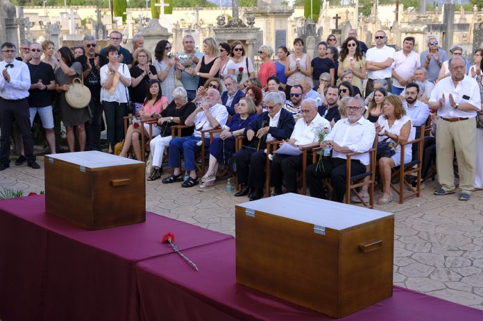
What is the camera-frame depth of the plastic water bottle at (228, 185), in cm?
801.6
